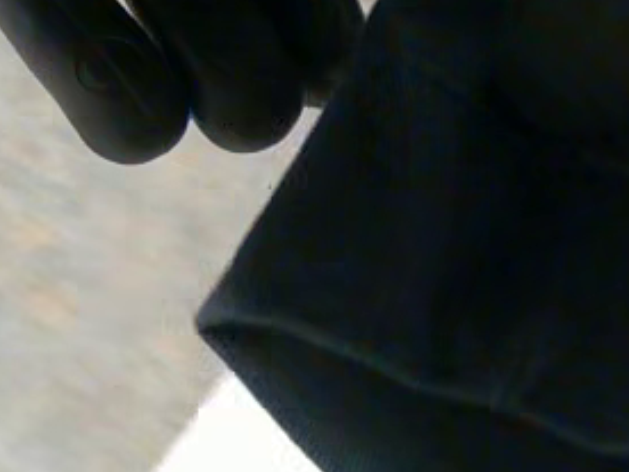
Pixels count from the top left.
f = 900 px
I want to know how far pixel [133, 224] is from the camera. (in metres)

I'd estimate 0.670 metres.

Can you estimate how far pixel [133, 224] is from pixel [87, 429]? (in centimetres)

Roughly 16.0 centimetres.

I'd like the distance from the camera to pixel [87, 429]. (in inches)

27.3 inches.

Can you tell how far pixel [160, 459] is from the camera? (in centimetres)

Looks like 72.2 centimetres.

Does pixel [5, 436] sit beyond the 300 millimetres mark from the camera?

yes

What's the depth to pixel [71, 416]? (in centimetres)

About 68.7 centimetres.

